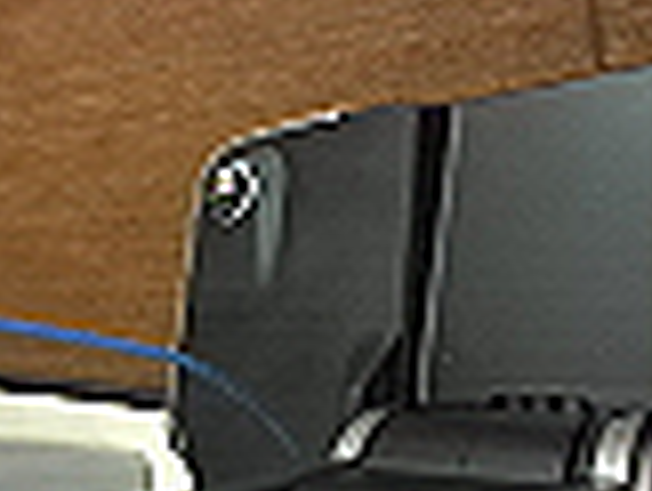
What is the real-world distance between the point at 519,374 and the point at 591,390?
0.05 m

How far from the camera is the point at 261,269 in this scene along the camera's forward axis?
23.86 inches

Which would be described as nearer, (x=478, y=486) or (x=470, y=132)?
(x=478, y=486)

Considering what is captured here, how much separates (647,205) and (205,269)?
0.37m

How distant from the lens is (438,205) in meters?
0.55

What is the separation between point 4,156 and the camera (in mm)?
1233

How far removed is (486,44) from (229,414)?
0.50 metres

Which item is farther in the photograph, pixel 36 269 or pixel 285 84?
pixel 36 269

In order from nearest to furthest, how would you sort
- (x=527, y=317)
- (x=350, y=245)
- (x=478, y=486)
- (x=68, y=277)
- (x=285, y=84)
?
1. (x=478, y=486)
2. (x=527, y=317)
3. (x=350, y=245)
4. (x=285, y=84)
5. (x=68, y=277)

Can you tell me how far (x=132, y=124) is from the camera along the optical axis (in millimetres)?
1104

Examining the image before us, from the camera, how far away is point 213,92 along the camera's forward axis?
1.03 meters

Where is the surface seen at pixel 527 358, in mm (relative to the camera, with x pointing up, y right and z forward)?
(-76, 136, 475)

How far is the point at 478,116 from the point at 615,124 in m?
0.11

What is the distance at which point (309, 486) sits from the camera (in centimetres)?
33.1

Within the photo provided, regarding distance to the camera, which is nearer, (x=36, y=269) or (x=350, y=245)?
(x=350, y=245)

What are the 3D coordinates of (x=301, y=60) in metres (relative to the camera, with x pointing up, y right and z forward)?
(0.236, -0.027, 0.960)

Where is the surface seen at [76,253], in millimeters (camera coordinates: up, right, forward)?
(-14, -355, 1114)

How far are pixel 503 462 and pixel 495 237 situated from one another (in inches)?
7.71

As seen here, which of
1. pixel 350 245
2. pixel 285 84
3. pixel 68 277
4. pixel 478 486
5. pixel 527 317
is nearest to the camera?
pixel 478 486

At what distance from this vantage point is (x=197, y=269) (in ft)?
2.12

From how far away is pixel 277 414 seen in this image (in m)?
0.56

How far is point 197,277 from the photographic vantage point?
2.108 feet

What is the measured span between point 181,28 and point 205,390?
643 mm
